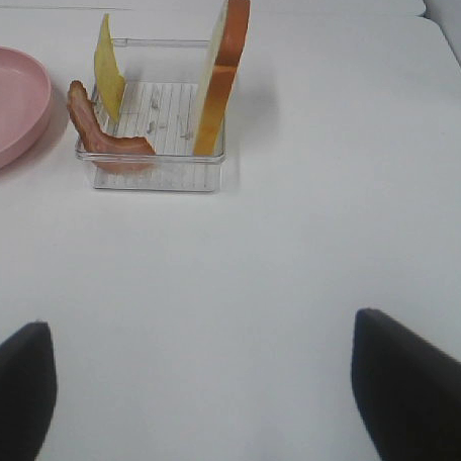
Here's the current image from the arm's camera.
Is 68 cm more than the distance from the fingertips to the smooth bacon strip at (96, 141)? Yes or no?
yes
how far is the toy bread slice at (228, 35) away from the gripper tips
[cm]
33.9
